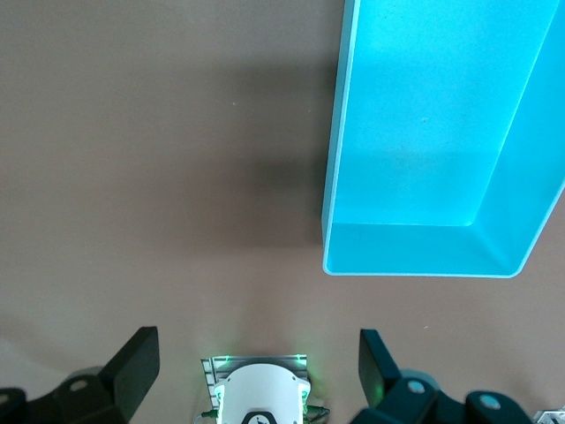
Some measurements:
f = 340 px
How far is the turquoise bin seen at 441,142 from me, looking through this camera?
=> 16.7 inches.
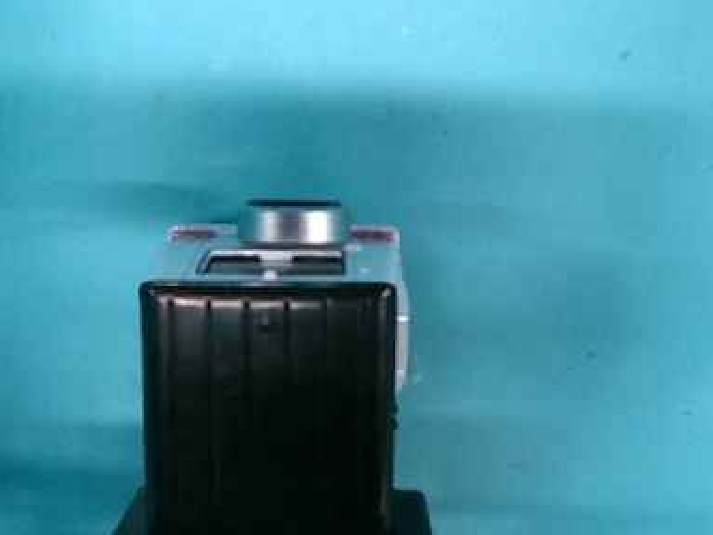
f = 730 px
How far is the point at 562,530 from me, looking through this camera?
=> 8.3 inches.
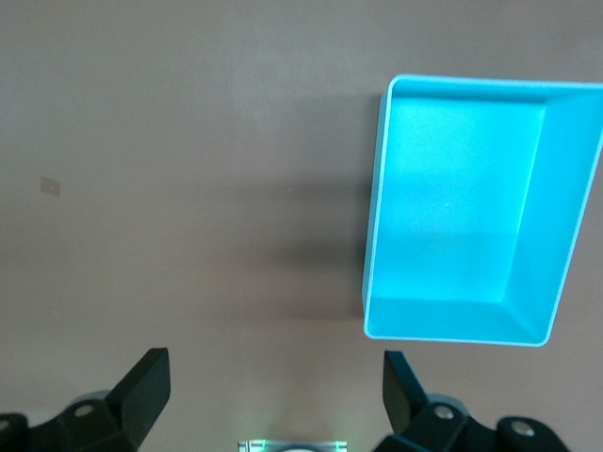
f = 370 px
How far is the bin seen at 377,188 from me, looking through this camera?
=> 17.2 inches.
